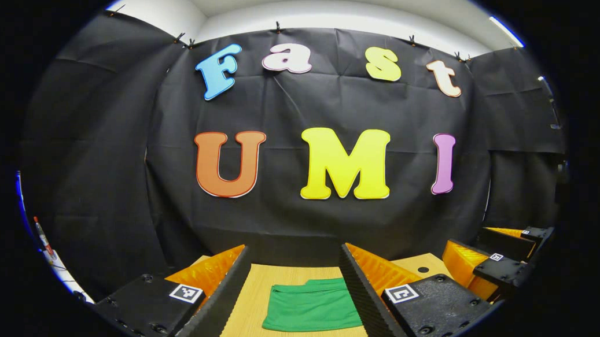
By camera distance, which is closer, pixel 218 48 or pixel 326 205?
pixel 326 205

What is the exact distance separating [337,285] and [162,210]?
0.76 meters

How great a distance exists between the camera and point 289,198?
25.45 inches

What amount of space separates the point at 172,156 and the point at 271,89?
0.51 meters

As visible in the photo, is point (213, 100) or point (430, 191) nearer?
point (430, 191)

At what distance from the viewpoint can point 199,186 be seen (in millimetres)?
656

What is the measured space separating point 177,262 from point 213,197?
0.43 meters

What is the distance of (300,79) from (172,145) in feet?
2.01

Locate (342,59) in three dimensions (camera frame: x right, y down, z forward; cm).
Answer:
(19.6, -58.0, 70.6)

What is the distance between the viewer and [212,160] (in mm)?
664

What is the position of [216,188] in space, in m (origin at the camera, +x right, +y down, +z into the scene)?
(-0.323, 0.085, 0.658)

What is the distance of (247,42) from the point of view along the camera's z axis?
2.380 ft

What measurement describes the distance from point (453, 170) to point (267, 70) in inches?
37.61

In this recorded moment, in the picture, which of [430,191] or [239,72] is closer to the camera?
[430,191]

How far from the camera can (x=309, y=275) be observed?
583 mm

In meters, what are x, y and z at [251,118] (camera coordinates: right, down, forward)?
(-0.190, -0.225, 0.685)

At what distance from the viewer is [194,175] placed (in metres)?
0.66

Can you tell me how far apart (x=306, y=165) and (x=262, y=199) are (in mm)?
215

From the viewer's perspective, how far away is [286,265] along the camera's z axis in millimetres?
648

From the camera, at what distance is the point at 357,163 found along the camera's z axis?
64.2 centimetres

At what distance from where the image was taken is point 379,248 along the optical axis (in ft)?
2.08
